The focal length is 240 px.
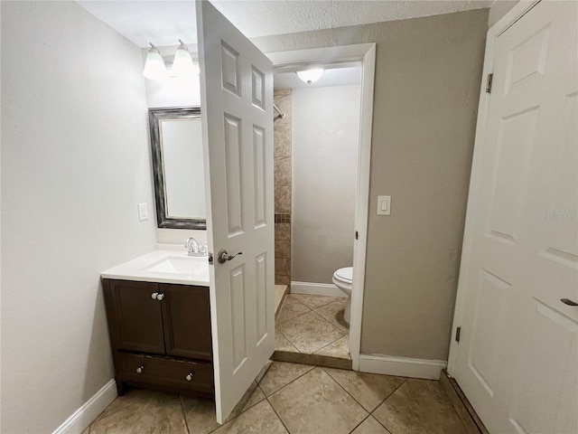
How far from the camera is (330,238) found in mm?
2656

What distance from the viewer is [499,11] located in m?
1.19

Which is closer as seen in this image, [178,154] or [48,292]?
[48,292]

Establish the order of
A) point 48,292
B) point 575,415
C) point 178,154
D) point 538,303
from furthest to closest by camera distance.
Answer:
point 178,154
point 48,292
point 538,303
point 575,415

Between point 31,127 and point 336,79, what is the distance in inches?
85.5

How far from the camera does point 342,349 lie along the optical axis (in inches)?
71.1

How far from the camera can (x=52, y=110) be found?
1.13m

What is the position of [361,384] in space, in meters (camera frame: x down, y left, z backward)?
(1.12, -0.48, -1.58)

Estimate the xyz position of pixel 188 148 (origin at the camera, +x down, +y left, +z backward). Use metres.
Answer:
(-0.50, 0.73, -1.73)

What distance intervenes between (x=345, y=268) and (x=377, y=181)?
114cm

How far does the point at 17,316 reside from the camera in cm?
102

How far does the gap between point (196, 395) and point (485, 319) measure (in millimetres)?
1703

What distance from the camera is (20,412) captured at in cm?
103

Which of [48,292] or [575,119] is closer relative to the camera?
[575,119]

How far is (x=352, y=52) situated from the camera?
55.5 inches

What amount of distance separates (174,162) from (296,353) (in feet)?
5.54

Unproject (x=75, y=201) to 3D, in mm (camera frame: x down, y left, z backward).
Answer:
(-83, 1122, -1246)

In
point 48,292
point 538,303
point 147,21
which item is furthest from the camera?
point 147,21

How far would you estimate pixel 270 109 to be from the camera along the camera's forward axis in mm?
1498

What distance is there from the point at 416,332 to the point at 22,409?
2.10 m

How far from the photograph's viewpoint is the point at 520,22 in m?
1.06

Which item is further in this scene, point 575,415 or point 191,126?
point 191,126

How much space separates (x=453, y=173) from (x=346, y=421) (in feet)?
5.12
